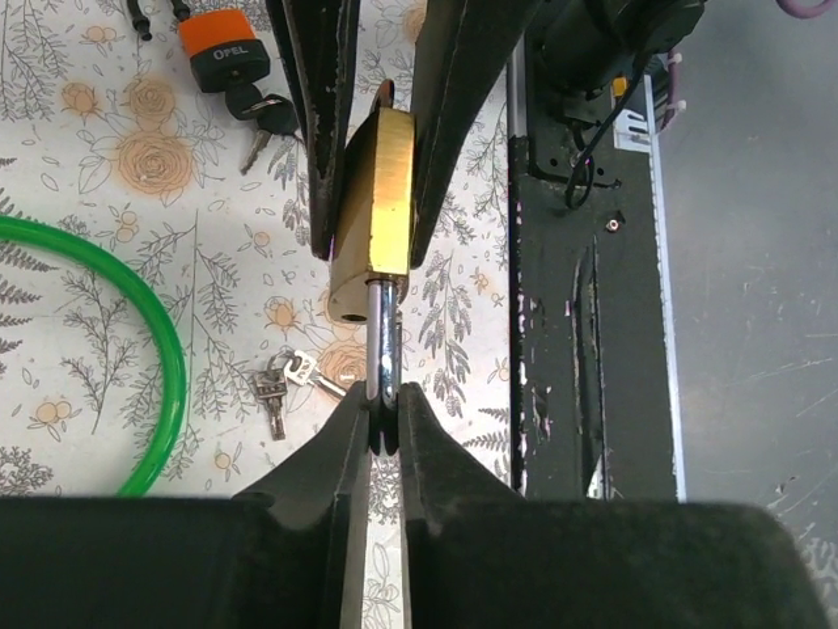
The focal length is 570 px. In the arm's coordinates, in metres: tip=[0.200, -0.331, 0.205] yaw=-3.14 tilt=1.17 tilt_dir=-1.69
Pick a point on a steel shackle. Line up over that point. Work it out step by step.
Steel shackle: at (384, 343)
Where the gripper would land: (298, 441)
Offset right in the image ~ -0.008 m (measured in the arm's xy plane; from this camera angle, the point appears right of the landing spot)
Offset up in the image ~ 0.007 m
Image right, in the arm's axes = (cos(yaw), sin(yaw)) = (cos(-3.14), sin(-3.14)) = (-1.000, -0.002)
Image up, in the arm's axes = (-sin(yaw), cos(yaw)) = (0.002, -1.000)
Move = offset right * image right + offset up * image up = -0.008 * (-1.000, -0.002) + 0.007 * (0.002, -1.000) = (0.008, -0.007) m
New position = tip + move = (0.200, -0.331) + (0.008, -0.007) = (0.208, -0.338) m
Length of the move = sqrt(0.008**2 + (-0.007)**2) = 0.011 m
Lined up before moving (within 0.02 m)? 0.011 < 0.02, so yes
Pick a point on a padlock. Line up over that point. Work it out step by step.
Padlock: at (380, 197)
Where the gripper would land: (298, 441)
Offset right in the image ~ -0.012 m (measured in the arm's xy plane; from this camera angle, the point appears right of the landing spot)
Offset up in the image ~ 0.036 m
Image right, in the arm's axes = (cos(yaw), sin(yaw)) = (cos(-3.14), sin(-3.14)) = (-1.000, -0.002)
Image up, in the arm's axes = (-sin(yaw), cos(yaw)) = (0.002, -1.000)
Move = offset right * image right + offset up * image up = -0.012 * (-1.000, -0.002) + 0.036 * (0.002, -1.000) = (0.012, -0.036) m
New position = tip + move = (0.200, -0.331) + (0.012, -0.036) = (0.212, -0.367) m
Length of the move = sqrt(0.012**2 + (-0.036)**2) = 0.038 m
Lined up before moving (within 0.02 m)? 0.038 >= 0.02, so no
